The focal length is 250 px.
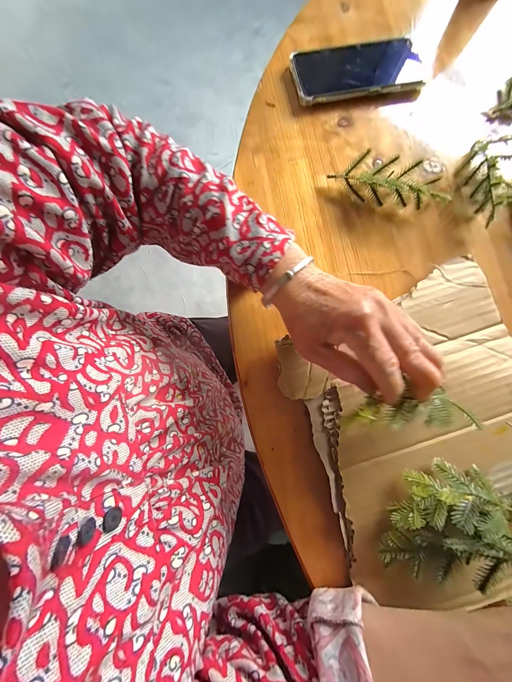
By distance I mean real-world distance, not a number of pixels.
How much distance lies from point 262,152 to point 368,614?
1.535 feet

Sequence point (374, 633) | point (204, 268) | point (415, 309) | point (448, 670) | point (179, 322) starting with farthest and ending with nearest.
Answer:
point (204, 268), point (179, 322), point (415, 309), point (374, 633), point (448, 670)

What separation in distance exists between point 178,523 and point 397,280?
0.312 m

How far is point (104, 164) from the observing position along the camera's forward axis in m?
0.190

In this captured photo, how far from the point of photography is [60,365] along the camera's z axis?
0.508 ft

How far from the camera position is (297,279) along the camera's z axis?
0.654 ft

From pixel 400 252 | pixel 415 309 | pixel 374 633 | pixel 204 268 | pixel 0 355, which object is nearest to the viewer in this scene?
pixel 0 355

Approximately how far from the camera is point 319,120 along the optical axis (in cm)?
31.9

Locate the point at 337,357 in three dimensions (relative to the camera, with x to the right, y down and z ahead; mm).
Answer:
(62, 13, 187)

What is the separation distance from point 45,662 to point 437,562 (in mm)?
266

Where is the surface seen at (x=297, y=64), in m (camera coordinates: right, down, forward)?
(0.054, -0.361, 0.323)

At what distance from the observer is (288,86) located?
1.070 ft

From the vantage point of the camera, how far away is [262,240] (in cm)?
20.2

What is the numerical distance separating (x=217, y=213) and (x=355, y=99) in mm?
286

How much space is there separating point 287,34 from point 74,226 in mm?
429

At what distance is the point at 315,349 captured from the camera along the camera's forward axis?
0.190 meters

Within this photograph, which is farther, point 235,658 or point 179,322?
point 179,322

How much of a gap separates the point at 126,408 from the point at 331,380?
18.0 cm

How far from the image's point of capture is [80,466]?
143mm

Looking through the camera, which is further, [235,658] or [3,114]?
[235,658]

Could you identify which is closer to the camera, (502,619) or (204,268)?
(502,619)

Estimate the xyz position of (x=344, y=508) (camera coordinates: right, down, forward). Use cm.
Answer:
(8.1, 15.4, 22.7)

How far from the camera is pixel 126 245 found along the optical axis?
22.6 centimetres
